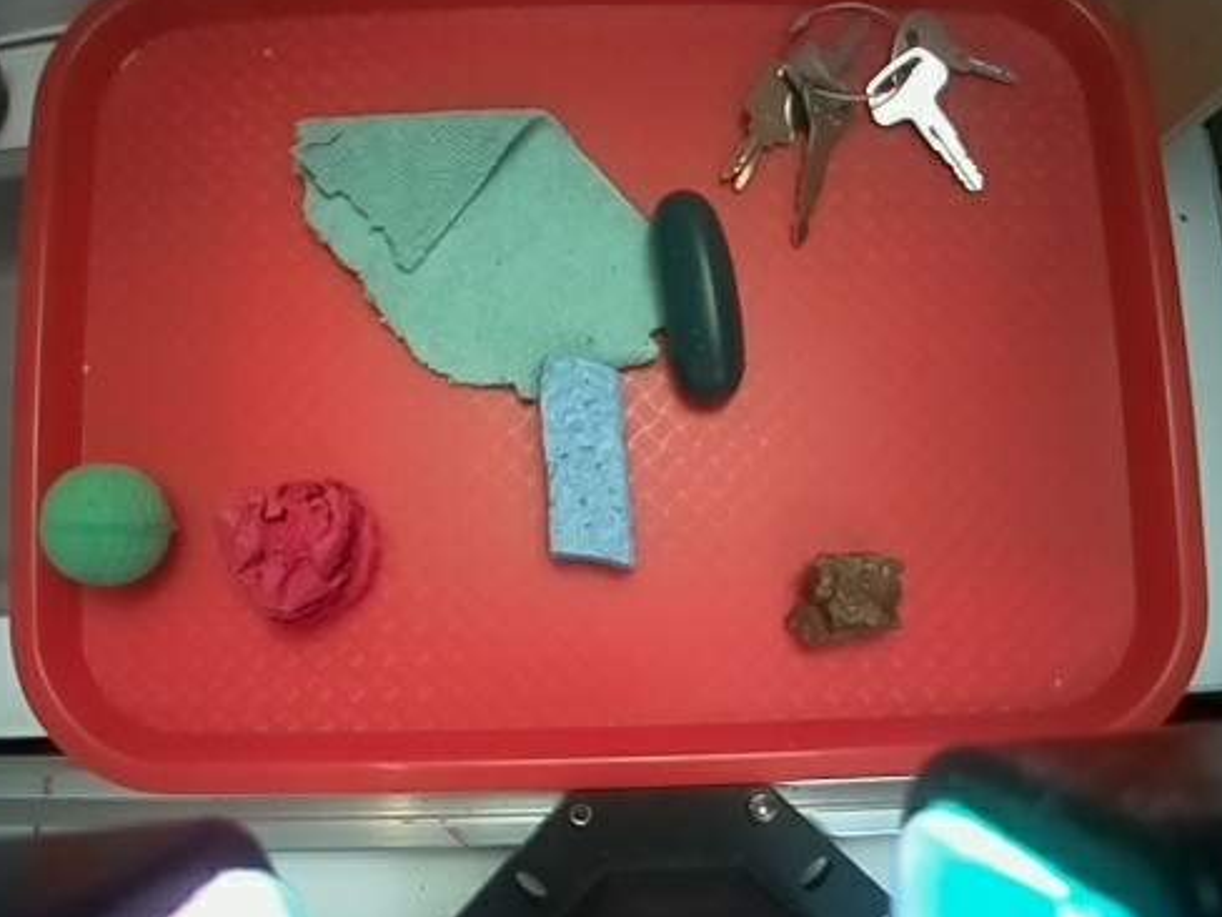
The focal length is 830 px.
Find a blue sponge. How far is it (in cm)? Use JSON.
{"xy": [587, 459], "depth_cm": 29.8}
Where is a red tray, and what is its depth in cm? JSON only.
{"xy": [597, 717], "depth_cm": 30.9}
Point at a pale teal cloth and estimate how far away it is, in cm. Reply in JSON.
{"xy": [487, 254], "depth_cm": 32.3}
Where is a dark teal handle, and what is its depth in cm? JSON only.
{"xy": [699, 294], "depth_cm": 30.2}
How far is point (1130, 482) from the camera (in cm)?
31.8
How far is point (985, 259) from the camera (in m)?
0.324
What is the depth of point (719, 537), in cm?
31.5
